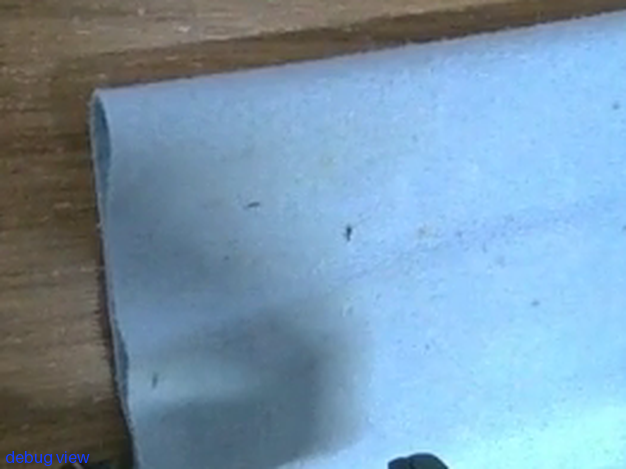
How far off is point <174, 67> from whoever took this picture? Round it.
Approx. 3 inches
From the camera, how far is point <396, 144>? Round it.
Approx. 4 inches
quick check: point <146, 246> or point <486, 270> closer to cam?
Point <146, 246>
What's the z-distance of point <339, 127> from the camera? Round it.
Approx. 4 inches
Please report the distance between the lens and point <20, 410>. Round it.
Approx. 3 inches
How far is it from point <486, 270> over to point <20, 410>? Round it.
Approx. 2 inches
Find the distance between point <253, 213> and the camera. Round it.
Approx. 3 inches
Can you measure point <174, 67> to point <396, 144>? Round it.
Approx. 1 inch
